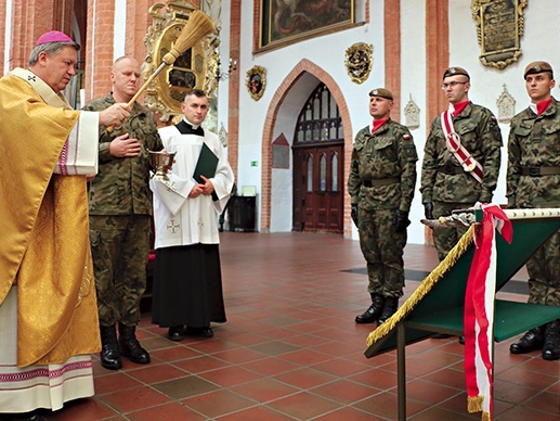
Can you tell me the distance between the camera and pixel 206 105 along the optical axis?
12.8 ft

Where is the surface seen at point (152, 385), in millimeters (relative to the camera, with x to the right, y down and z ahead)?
(-649, 887, 2792)

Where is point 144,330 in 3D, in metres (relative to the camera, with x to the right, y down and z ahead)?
(-0.99, 0.88, 4.03)

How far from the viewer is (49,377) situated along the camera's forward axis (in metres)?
2.35

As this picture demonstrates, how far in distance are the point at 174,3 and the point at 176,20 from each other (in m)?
0.19

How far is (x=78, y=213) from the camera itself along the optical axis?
93.7 inches

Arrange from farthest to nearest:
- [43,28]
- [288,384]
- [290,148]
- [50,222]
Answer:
1. [290,148]
2. [43,28]
3. [288,384]
4. [50,222]

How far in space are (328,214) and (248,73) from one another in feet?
15.8

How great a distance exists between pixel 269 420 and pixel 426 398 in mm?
802

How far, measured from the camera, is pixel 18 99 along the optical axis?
229 centimetres

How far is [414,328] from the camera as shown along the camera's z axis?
85.2 inches

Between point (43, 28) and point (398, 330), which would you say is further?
point (43, 28)

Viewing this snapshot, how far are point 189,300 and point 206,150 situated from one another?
105 cm

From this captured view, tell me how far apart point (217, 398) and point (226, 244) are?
30.1ft

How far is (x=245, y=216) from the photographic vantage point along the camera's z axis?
16.1 metres

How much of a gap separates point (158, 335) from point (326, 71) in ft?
38.2

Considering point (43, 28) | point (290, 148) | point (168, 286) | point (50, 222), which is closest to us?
point (50, 222)

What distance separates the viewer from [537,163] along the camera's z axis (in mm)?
3650

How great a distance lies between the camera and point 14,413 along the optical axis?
229cm

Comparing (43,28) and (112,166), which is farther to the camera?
(43,28)

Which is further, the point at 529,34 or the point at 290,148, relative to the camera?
the point at 290,148

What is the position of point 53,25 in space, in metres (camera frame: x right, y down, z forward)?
(-4.21, -3.44, 10.21)

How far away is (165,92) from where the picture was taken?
6066mm
